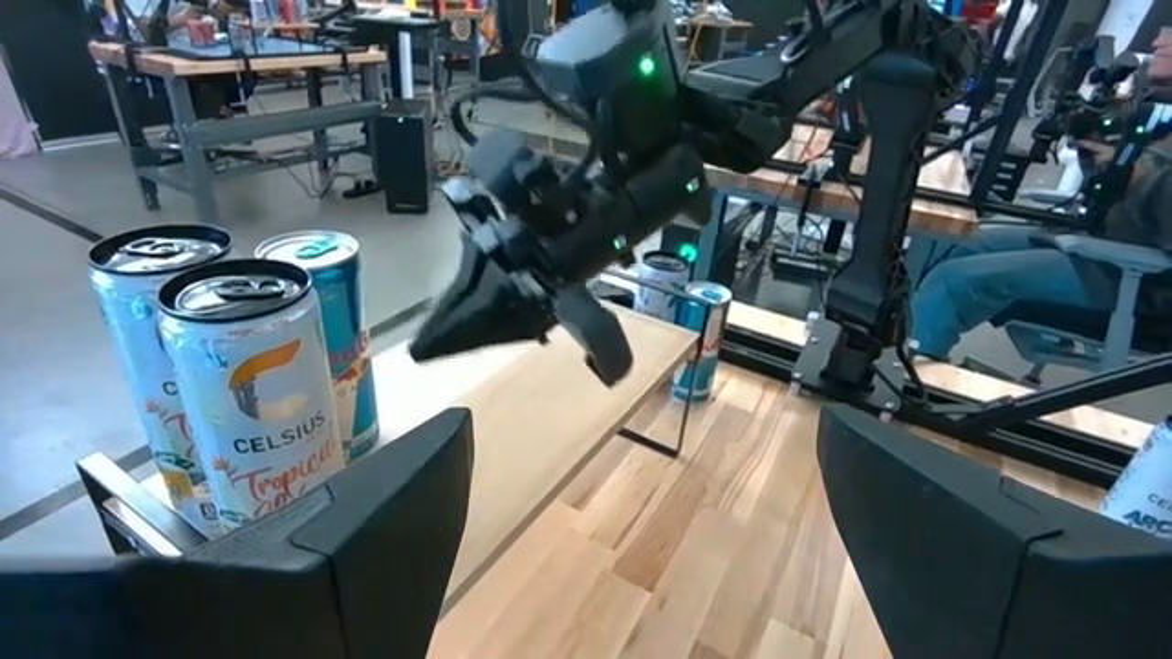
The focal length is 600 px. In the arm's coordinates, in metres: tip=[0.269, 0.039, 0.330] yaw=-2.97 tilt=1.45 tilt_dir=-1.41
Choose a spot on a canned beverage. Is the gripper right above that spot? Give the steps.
Canned beverage: pixel (242, 313)
Where the gripper would land: below the image
Offset right in the image ≈ -0.134 m
Offset up in the image ≈ 0.104 m
Image right, in the arm's axes = (cos(yaw), sin(yaw)) = (cos(-2.97), sin(-2.97)) = (-0.985, -0.171)
Image up, in the arm's axes = (-sin(yaw), cos(yaw)) = (0.171, -0.985)
Move = offset right × image right + offset up × image up = -0.134 × (-0.985, -0.171) + 0.104 × (0.171, -0.985) = (0.150, -0.080) m
New position = tip + move = (0.269, 0.039) + (0.150, -0.080) = (0.419, -0.041) m
Length of the move = √(0.150² + (-0.080)²) = 0.170 m
Lined up (within 0.02 m)? 0.170 ≥ 0.02, so no
